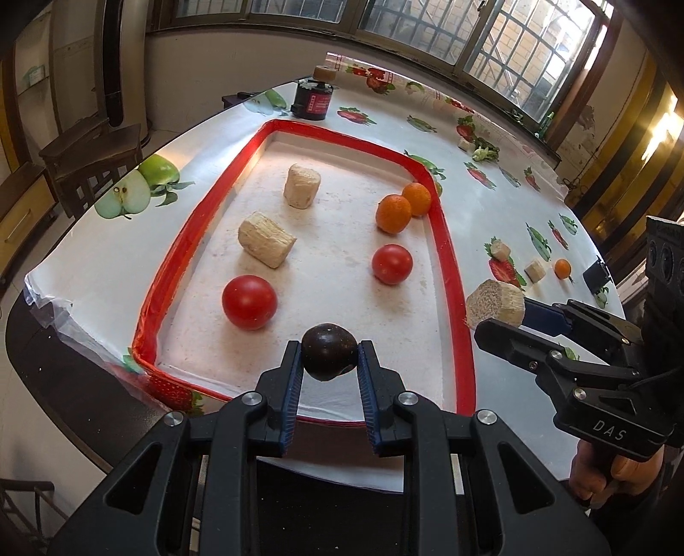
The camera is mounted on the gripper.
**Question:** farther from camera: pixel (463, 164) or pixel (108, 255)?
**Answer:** Pixel (463, 164).

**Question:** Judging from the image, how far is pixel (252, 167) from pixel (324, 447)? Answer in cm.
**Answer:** 25.7 centimeters.

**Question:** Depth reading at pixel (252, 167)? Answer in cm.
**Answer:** 24.9 centimeters.

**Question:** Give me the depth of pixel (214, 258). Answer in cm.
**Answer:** 17.9 centimeters.

